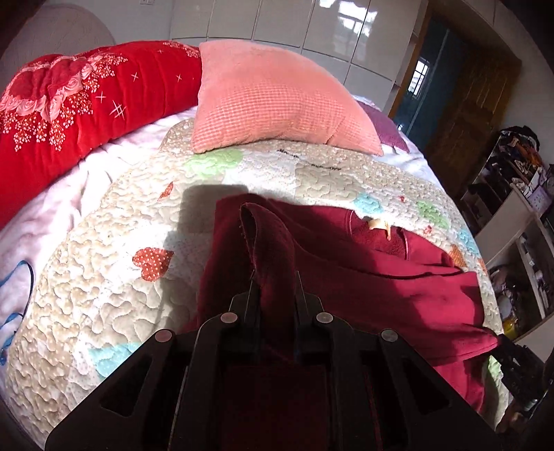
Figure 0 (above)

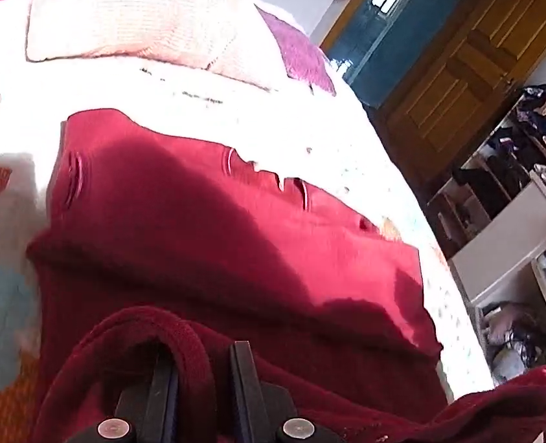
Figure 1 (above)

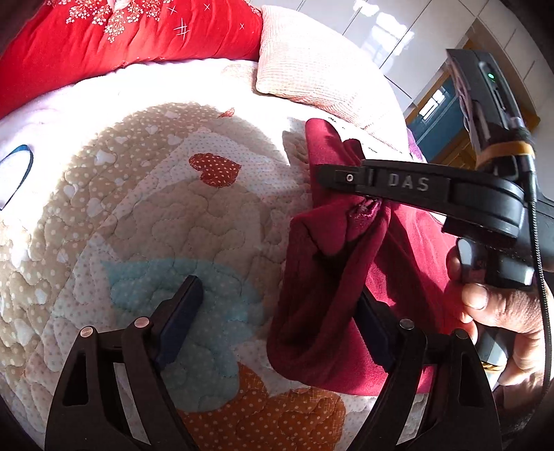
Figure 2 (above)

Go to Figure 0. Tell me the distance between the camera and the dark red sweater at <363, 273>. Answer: It's roughly 21.1cm from the lens.
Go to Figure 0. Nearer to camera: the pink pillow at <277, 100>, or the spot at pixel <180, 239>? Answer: It's the spot at pixel <180, 239>.
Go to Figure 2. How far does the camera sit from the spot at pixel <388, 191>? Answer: Its depth is about 9.1cm.
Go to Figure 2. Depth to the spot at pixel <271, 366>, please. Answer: 10.1cm, roughly.
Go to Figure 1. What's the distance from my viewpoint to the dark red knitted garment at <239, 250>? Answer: It's about 30.8cm away.
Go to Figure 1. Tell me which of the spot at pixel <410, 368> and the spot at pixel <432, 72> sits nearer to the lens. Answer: I'd say the spot at pixel <410, 368>.
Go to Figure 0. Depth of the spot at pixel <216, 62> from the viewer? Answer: The depth is 33.3cm.
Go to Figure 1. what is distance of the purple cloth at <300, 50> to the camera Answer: I'd say 85.2cm.
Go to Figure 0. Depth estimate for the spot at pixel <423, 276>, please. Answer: I'd estimate 22.7cm.
